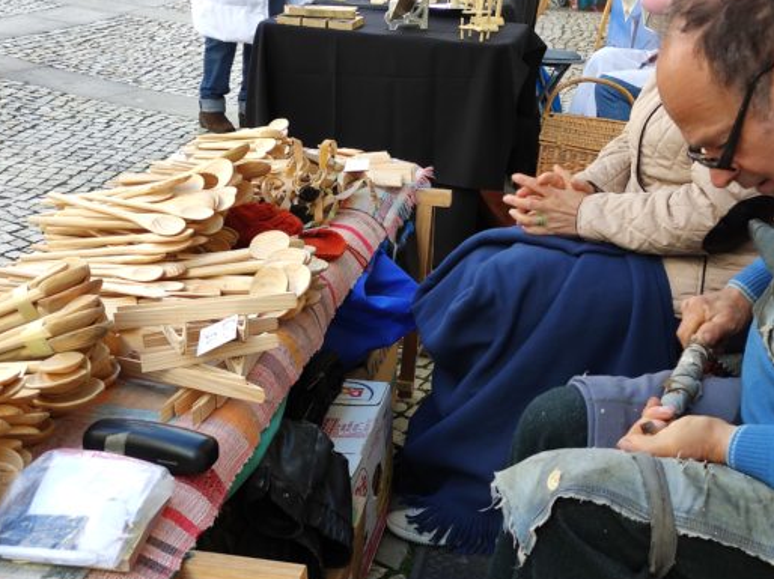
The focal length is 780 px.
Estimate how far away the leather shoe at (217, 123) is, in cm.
433.8
